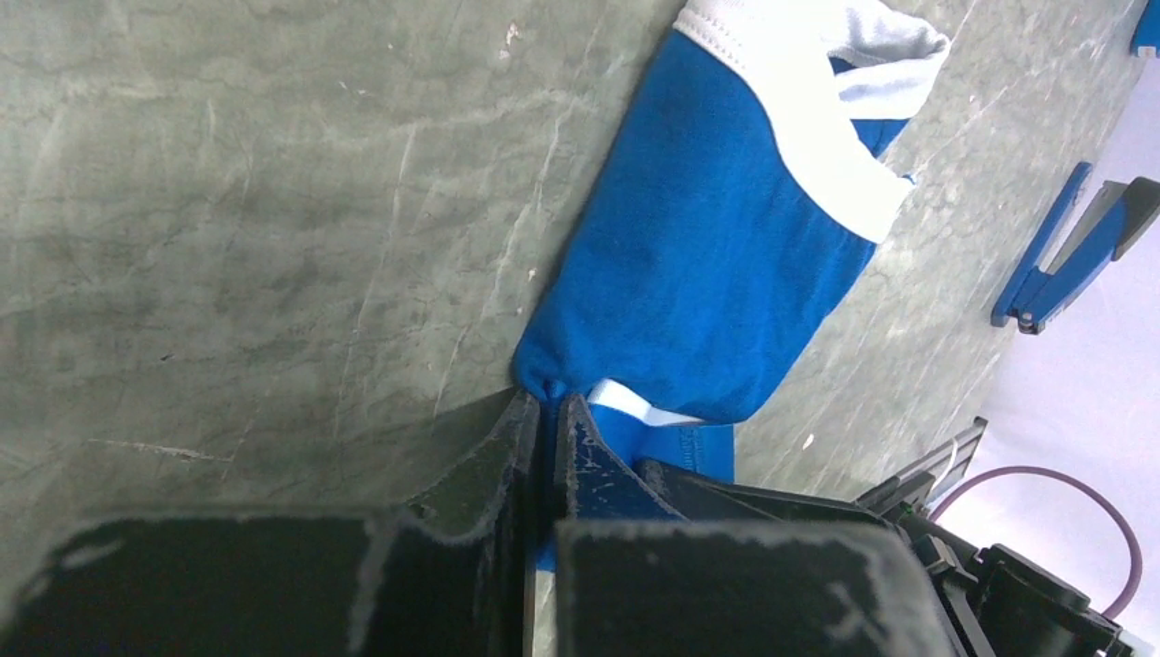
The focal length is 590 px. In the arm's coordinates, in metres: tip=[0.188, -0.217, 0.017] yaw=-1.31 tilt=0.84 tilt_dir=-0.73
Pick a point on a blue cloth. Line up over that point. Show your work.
Blue cloth: at (713, 260)
Spot straight below the gripper: (533, 388)
Offset right in the picture ≈ 0.048 m
Offset up in the picture ≈ 0.030 m
Picture right, in the arm's axes = (cos(yaw), sin(yaw)) = (cos(-1.31), sin(-1.31)) = (0.258, -0.966)
Picture up, in the arm's axes = (-sin(yaw), cos(yaw)) = (0.966, 0.258)
Move = offset right * picture right + offset up * picture up = 0.048 * (0.258, -0.966) + 0.030 * (0.966, 0.258) = (0.041, -0.039) m
New position = tip + move = (0.188, -0.217) + (0.041, -0.039) = (0.229, -0.256) m
Distance to move = sqrt(0.041^2 + (-0.039)^2) = 0.057 m
Lined up before the move (within 0.02 m)? 0.057 >= 0.02, so no
